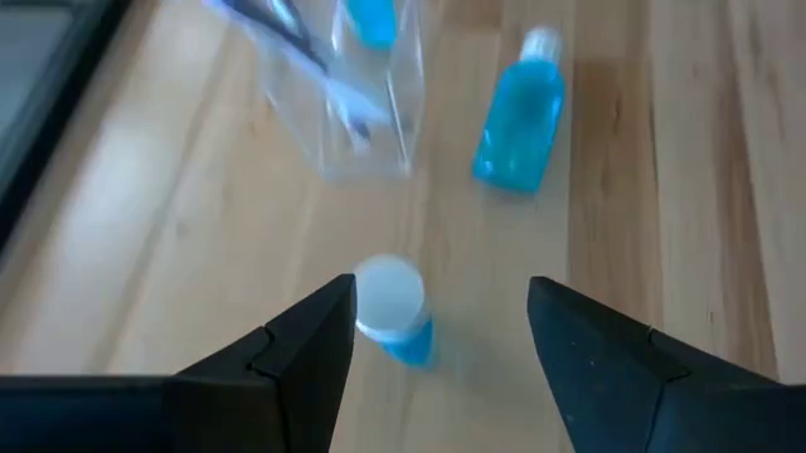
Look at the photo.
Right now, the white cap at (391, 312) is 2.0 centimetres from the gripper tips.
